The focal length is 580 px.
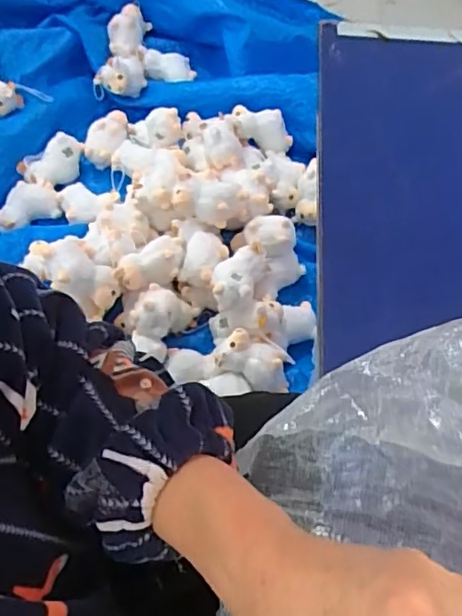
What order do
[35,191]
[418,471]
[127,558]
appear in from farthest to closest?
[35,191] → [418,471] → [127,558]

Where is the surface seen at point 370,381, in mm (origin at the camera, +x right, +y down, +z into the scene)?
(82, 43, 334)

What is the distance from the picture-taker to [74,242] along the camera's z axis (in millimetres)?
889

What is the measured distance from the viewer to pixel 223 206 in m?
0.919

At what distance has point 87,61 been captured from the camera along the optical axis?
109.7 cm

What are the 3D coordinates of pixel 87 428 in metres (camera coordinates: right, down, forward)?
(-0.072, 0.061, 0.294)

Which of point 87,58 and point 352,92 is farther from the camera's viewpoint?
point 87,58

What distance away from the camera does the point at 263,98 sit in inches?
42.96

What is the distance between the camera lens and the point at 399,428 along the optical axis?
321mm

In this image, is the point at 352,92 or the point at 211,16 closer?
the point at 352,92

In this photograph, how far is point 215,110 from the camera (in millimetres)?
1108

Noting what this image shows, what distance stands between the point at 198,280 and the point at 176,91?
396 millimetres

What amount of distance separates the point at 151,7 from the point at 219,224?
48.7cm

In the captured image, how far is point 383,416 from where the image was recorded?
332mm

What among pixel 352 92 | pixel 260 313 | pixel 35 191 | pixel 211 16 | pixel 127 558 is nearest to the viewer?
pixel 127 558

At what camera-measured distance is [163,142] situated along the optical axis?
1.036 metres

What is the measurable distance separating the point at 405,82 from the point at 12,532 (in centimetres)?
43.9

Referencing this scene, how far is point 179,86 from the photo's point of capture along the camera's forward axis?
1.093 meters

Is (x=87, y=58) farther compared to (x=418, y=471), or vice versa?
(x=87, y=58)

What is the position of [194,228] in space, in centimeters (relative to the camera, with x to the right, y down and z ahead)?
(-5.9, -12.7, 94.9)

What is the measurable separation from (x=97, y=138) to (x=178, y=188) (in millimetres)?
242

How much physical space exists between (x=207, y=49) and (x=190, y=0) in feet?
0.322

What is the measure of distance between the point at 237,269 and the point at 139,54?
0.507 metres
